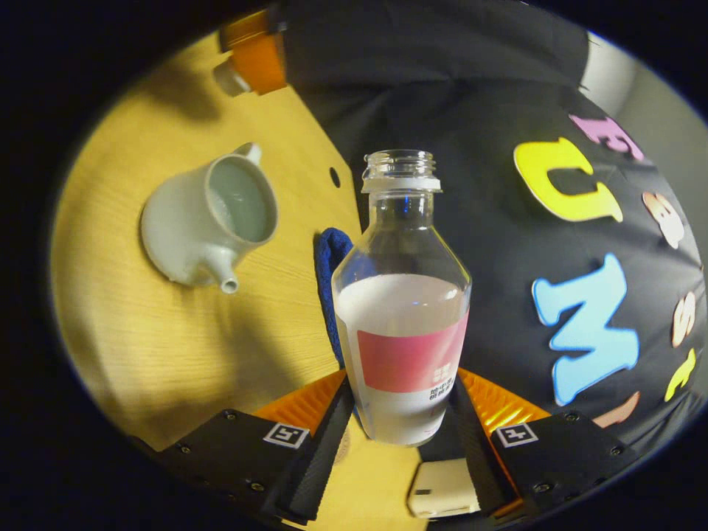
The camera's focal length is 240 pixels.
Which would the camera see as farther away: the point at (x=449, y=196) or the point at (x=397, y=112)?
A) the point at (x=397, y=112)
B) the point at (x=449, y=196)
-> A
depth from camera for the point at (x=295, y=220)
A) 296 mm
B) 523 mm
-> A
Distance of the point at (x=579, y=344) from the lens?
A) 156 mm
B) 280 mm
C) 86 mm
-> B
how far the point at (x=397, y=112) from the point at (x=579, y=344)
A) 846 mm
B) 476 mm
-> A
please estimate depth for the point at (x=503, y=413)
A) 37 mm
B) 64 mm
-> B
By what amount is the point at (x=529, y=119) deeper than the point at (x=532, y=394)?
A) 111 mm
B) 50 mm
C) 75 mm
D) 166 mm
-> D
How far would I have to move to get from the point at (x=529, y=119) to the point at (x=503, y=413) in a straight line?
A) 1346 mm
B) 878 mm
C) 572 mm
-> B
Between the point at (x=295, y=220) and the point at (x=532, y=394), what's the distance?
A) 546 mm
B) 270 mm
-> A
